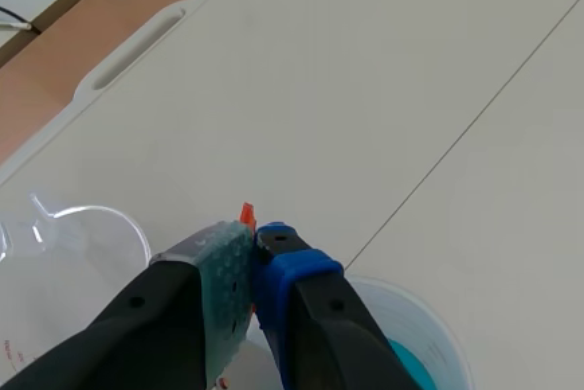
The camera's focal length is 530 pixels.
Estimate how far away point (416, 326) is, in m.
0.21
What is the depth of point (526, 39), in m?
0.35
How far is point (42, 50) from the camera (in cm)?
82.0
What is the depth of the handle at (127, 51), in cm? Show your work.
Physical span ~ 12.6 cm
Endpoints: (75, 99), (184, 2)
Span in the image = sqrt((184 - 75)**2 + (99 - 2)**2) = 146 px
Distance from the camera = focal length * physical span / span in the image = 530 * 12.6 / 146 = 45.7 cm
